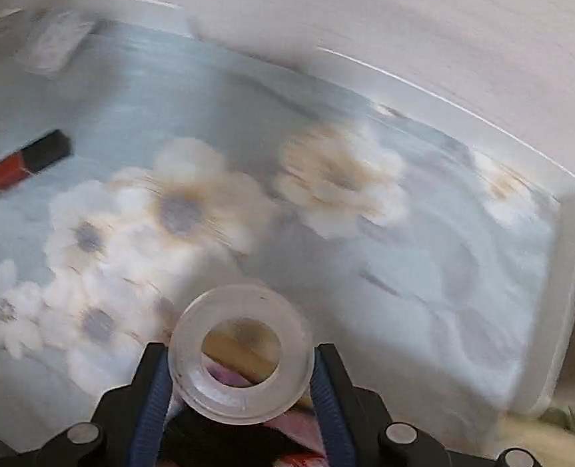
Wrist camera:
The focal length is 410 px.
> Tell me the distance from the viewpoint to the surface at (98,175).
26.1 centimetres
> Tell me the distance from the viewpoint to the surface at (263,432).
22.7 centimetres
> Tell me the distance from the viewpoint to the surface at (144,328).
24.9 centimetres
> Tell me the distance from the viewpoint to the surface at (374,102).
30.9 centimetres
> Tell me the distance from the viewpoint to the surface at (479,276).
29.9 centimetres
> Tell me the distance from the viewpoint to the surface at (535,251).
31.3 centimetres
